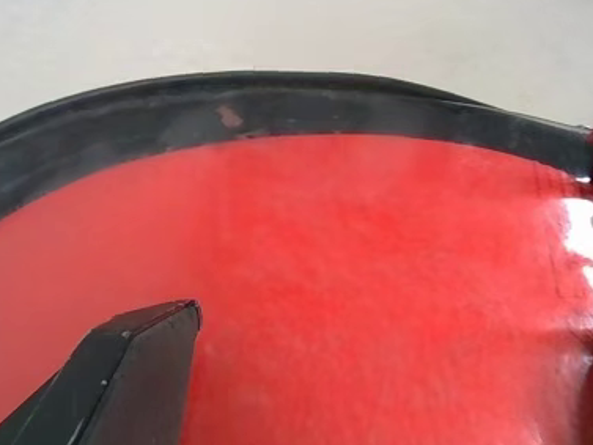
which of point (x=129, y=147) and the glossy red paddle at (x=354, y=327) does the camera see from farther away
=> point (x=129, y=147)
